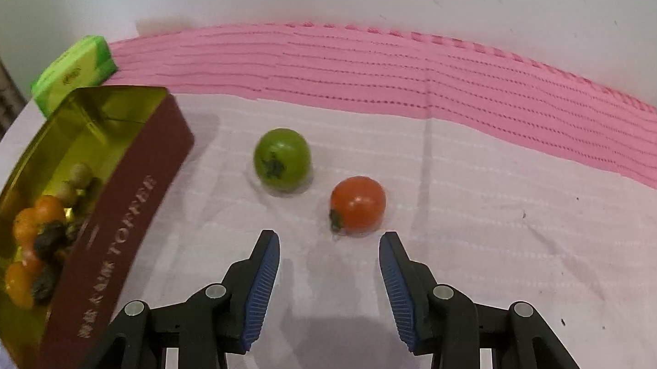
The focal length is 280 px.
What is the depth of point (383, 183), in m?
0.18
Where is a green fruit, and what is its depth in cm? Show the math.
Pixel: (281, 157)
Endpoints: (282, 128), (282, 190)
Size in the image = 190 - 128 = 62 px
True size ≈ 3.7 cm
Depth = focal length × true size / size in the image = 280 × 3.7 / 62 = 16.7 cm
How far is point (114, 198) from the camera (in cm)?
13.2
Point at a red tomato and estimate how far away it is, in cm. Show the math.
Pixel: (358, 198)
Endpoints: (357, 176), (357, 232)
Size in the image = 232 - 176 = 56 px
True size ≈ 3.1 cm
Depth = focal length × true size / size in the image = 280 × 3.1 / 56 = 15.5 cm
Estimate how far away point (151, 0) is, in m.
0.32
